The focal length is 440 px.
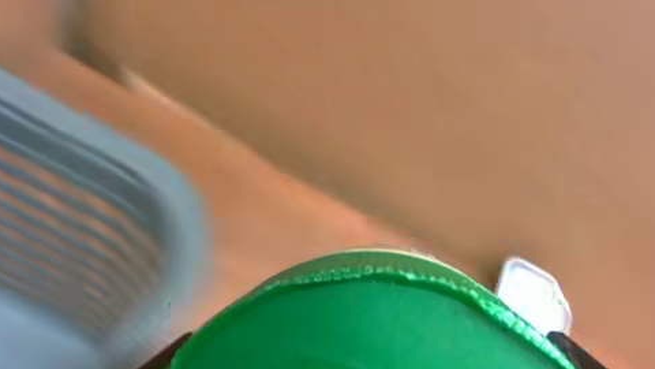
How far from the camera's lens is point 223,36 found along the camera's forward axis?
0.574 metres

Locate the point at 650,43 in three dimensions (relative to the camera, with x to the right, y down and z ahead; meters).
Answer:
(0.293, -0.129, 0.392)

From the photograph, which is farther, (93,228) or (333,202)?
(333,202)

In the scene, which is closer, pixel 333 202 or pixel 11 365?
pixel 11 365

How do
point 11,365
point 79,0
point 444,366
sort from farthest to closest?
point 79,0
point 11,365
point 444,366

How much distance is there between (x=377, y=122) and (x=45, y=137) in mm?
391

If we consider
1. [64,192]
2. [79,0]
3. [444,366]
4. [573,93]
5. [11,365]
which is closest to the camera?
[444,366]

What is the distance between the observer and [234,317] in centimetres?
7.2

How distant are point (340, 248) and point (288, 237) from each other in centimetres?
7.2

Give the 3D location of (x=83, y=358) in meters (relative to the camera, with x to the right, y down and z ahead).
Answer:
(-0.216, 0.154, 0.394)

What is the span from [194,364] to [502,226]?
0.596 metres

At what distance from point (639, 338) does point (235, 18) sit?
0.746 metres

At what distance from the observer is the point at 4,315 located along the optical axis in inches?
15.70

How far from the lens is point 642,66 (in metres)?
0.406

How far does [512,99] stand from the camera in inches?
18.70

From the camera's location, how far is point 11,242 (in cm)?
33.8

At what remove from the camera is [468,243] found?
650 mm

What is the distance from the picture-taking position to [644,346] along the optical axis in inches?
25.98

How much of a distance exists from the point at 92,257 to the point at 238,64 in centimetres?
35.5

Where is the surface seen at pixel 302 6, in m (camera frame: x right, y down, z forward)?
(-0.028, -0.197, 0.501)

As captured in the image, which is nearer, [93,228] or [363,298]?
[363,298]

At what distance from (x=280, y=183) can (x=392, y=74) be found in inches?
8.55

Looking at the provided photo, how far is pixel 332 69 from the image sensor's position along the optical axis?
541 millimetres
